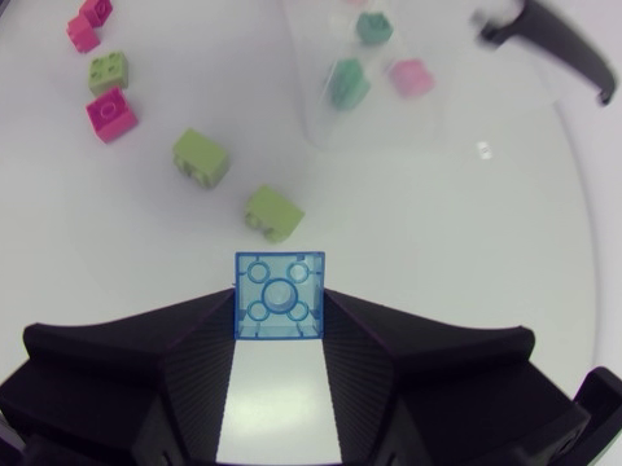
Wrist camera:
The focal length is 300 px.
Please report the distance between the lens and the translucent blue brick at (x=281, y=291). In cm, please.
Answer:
Depth: 9.6 centimeters.
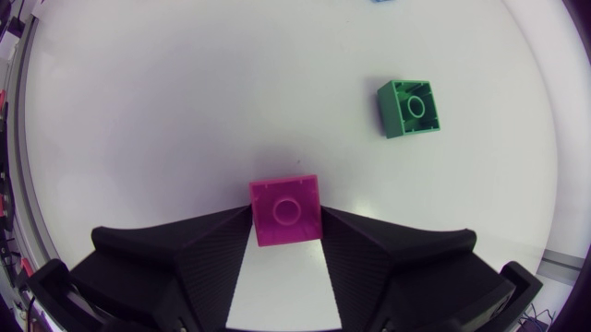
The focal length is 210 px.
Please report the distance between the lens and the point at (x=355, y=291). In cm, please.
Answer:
Depth: 6.9 centimeters.
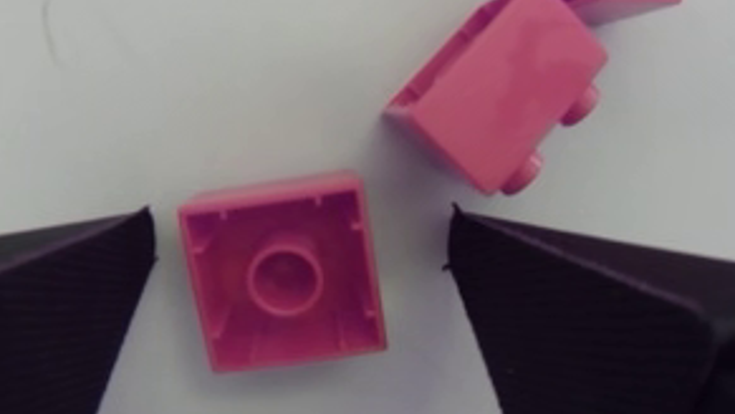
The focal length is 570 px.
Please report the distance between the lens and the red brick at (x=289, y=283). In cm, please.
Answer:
Depth: 10.2 centimeters.
